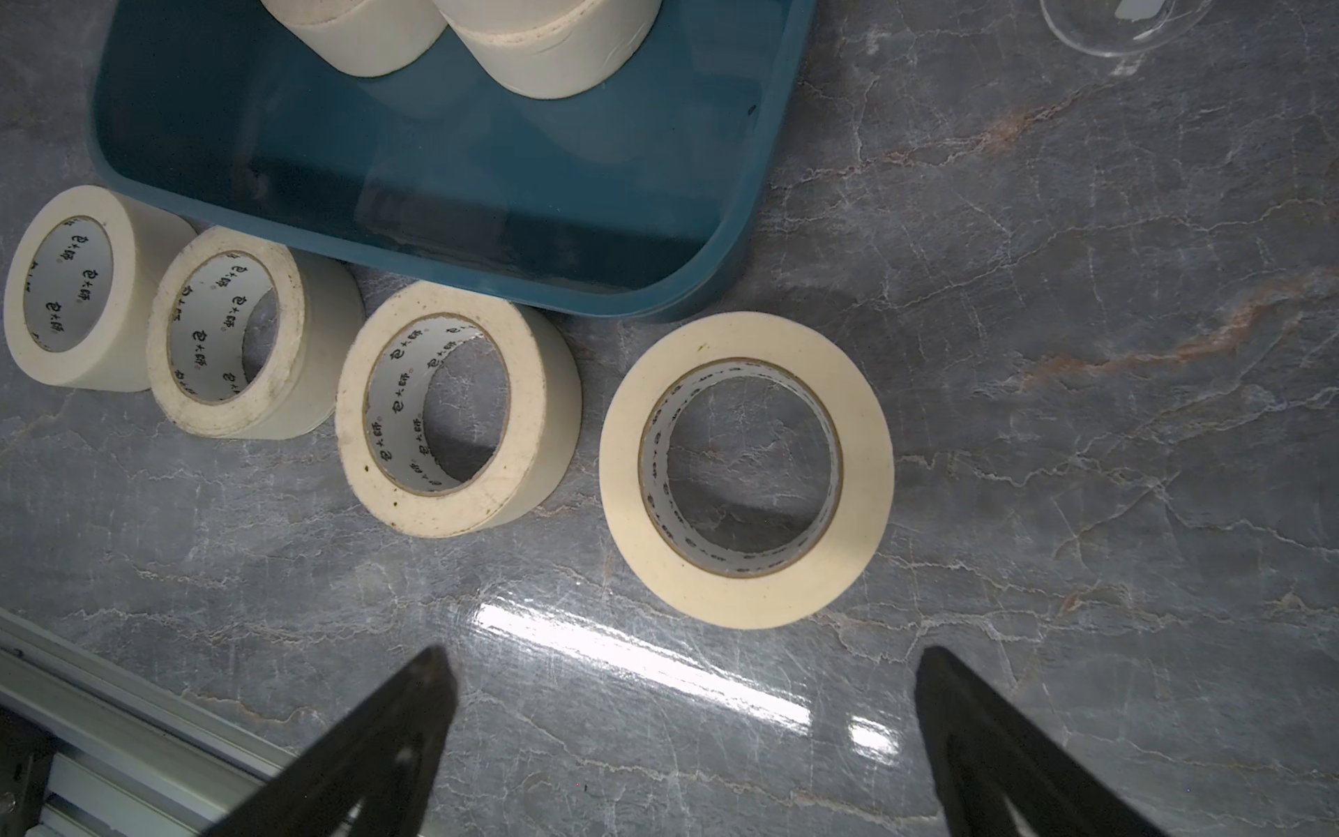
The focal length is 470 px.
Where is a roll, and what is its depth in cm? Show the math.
Location: (732, 588)
Edges: (599, 470), (893, 470)
Size in the image = 893 - 599 = 294 px
Actual size ~ 11.4 cm
Depth = focal length * actual size / size in the image = 470 * 11.4 / 294 = 18.2 cm
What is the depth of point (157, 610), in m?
0.300
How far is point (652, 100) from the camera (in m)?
0.243
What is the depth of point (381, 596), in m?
0.261
